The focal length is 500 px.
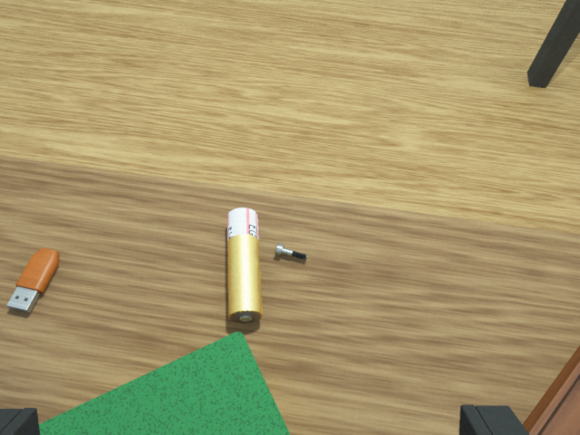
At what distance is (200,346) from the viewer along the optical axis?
27.0 centimetres

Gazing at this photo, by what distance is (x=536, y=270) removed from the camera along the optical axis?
0.299 m

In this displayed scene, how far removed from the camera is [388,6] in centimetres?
177.7

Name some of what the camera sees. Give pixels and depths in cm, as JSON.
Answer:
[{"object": "battery", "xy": [244, 266], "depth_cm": 27.6}, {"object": "bolt", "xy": [288, 252], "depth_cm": 29.5}, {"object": "USB stick", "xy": [33, 279], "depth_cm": 28.0}]

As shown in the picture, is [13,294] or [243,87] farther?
[243,87]

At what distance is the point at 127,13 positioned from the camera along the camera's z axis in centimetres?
172.3

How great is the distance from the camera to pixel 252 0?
177.8 cm

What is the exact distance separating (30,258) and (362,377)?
0.665ft

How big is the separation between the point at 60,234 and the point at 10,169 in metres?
0.066

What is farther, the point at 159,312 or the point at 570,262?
the point at 570,262

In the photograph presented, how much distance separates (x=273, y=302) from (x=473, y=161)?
1257 millimetres

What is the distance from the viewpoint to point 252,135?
4.725 ft

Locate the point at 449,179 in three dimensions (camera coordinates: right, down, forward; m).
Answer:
(0.438, -0.103, 1.372)

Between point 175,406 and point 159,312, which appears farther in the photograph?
point 159,312

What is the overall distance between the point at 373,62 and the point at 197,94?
57.6 centimetres

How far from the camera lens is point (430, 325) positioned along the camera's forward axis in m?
0.279

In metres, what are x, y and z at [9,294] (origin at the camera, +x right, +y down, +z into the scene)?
(-0.159, 0.043, 0.283)

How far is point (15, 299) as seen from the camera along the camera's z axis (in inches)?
10.82
